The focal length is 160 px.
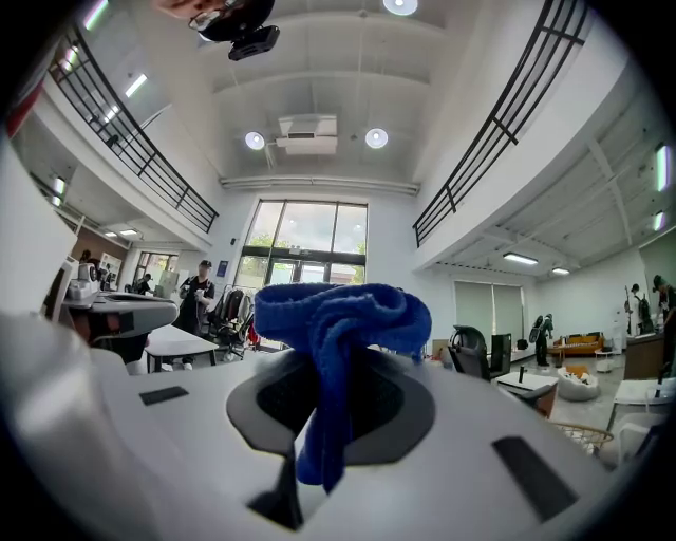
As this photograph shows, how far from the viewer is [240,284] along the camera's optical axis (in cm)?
401.9

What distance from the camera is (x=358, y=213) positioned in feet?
14.961

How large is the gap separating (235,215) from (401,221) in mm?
5000

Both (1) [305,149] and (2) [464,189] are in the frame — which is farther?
(1) [305,149]

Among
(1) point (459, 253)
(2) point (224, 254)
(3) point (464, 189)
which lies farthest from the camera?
(2) point (224, 254)

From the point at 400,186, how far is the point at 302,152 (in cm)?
289.9

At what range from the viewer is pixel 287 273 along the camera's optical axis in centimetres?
413.1

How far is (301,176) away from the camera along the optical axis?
4.183 meters

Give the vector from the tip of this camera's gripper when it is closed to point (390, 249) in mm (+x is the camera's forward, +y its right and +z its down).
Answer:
(3842, 1315, -528)

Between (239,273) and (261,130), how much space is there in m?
4.084

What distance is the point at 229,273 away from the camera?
12.589 ft

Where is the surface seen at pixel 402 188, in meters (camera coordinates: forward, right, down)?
(4.133, 1.838, -2.298)

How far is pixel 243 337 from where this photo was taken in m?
2.759

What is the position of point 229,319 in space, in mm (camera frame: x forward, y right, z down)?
(3207, -2544, 1193)

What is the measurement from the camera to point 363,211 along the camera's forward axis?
4.575 m

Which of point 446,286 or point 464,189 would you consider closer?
point 464,189

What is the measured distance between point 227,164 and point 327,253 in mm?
4466

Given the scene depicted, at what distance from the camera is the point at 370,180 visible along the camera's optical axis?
13.384 feet

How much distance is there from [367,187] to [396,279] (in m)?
2.701

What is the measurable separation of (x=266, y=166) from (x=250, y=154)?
64.9 cm

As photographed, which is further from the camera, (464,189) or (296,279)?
(296,279)

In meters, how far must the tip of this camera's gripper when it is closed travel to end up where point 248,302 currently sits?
3.830

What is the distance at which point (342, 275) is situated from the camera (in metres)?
4.068

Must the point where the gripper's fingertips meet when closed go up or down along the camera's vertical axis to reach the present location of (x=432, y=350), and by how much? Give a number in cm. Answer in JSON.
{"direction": "down", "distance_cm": 190.5}

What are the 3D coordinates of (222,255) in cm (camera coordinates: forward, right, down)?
(397.9, -334.1, -38.2)

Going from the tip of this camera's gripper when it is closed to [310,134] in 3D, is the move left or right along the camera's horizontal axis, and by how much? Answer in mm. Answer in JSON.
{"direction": "left", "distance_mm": 635}

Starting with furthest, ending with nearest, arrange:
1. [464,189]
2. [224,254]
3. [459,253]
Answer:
[224,254] → [459,253] → [464,189]
